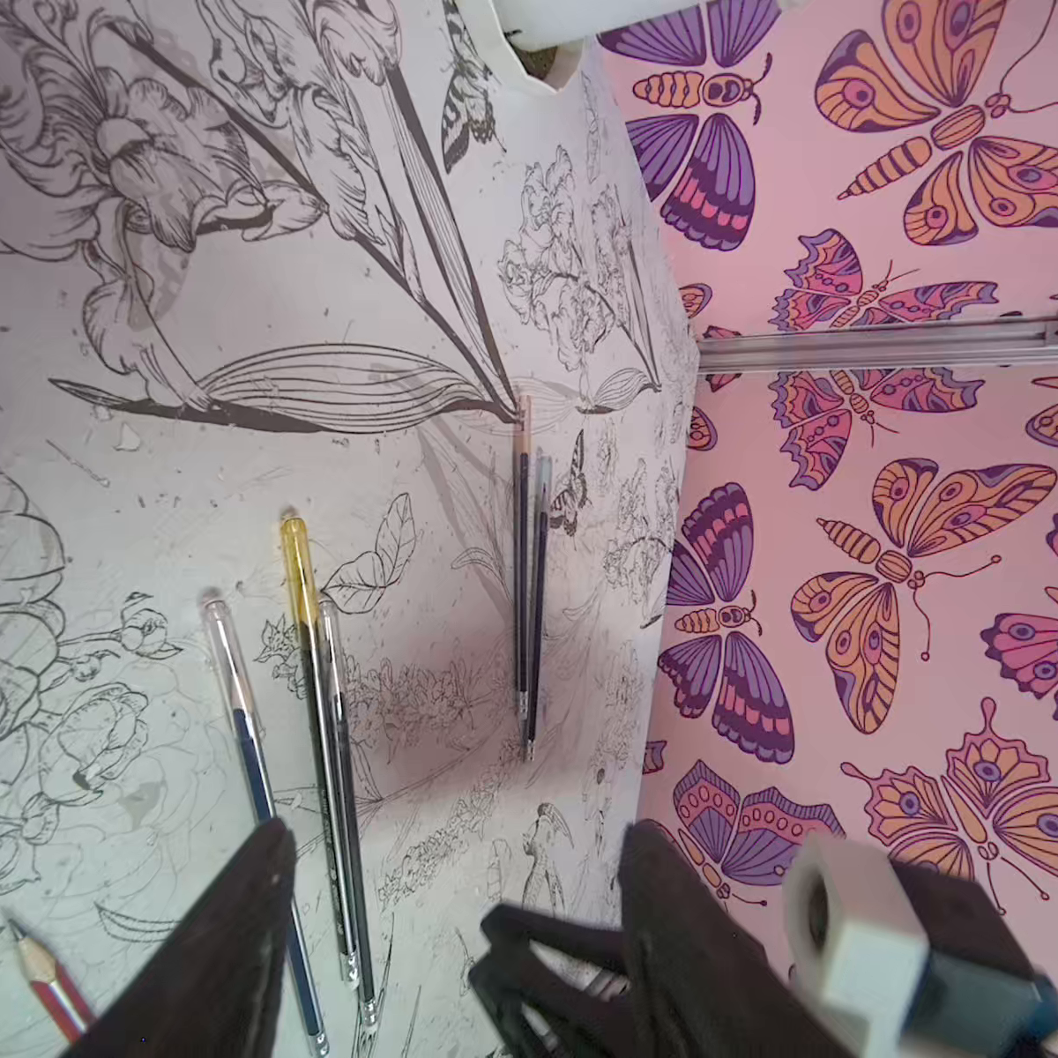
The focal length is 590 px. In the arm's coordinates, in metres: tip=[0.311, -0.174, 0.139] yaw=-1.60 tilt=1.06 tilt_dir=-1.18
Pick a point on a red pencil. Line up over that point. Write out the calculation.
Red pencil: pixel (48, 979)
Where the gripper would land: (61, 689)
Offset right in the image ≈ -0.008 m
Offset up in the image ≈ -0.075 m
Image right, in the arm's axes = (cos(yaw), sin(yaw)) = (cos(-1.60), sin(-1.60)) = (-0.029, -1.000)
Image up, in the arm's axes = (-sin(yaw), cos(yaw)) = (1.000, -0.029)
Move = offset right · image right + offset up · image up = -0.008 · (-0.029, -1.000) + (-0.075) · (1.000, -0.029) = (-0.075, 0.010) m
Goal = tip + move = (0.311, -0.174) + (-0.075, 0.010) = (0.236, -0.164) m
Distance to move = √((-0.075)² + 0.010²) = 0.076 m
Lined up already (within 0.02 m)? 0.076 ≥ 0.02, so no
